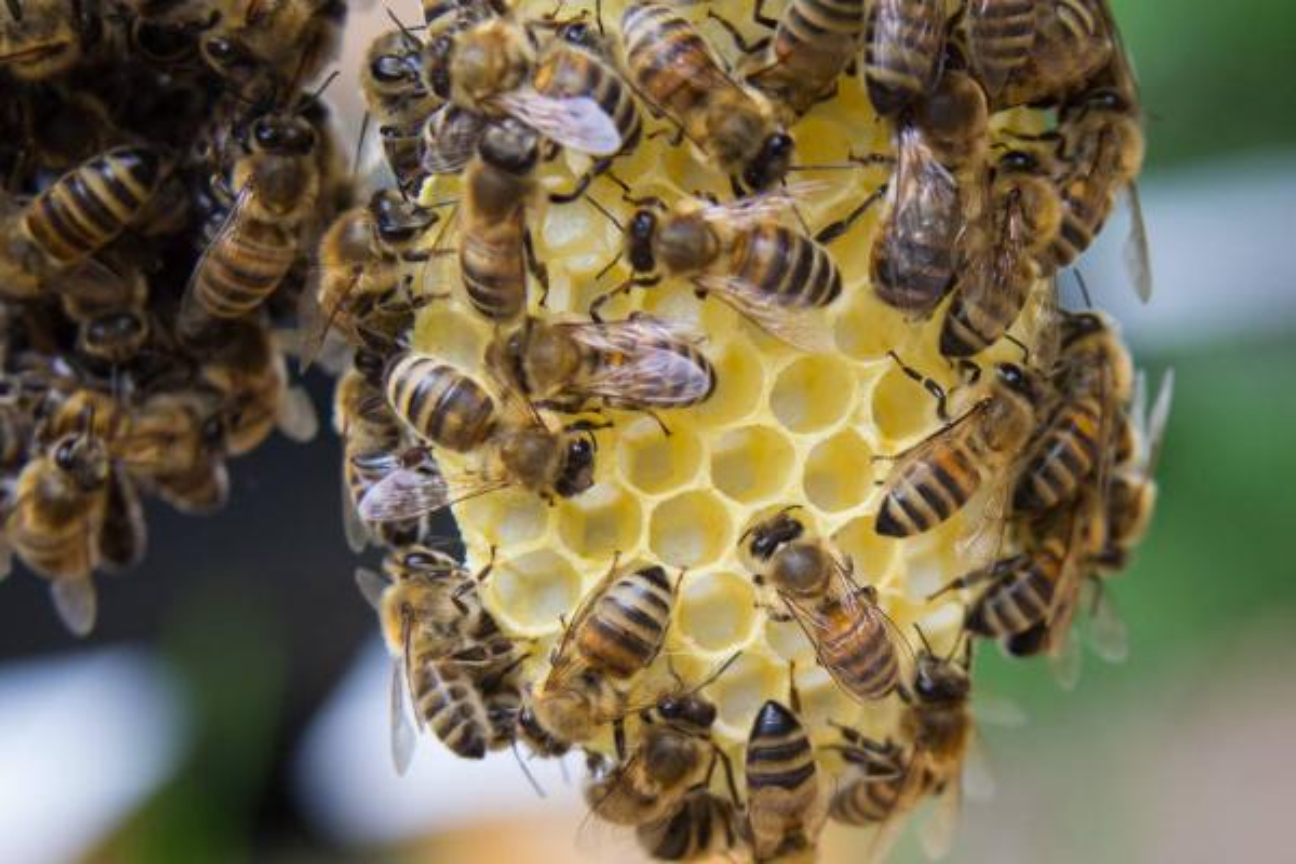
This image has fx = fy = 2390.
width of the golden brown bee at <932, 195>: 0.2 inches
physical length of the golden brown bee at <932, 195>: 0.5 inches
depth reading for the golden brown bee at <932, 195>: 5.0 inches
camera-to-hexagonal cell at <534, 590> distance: 5.5 inches
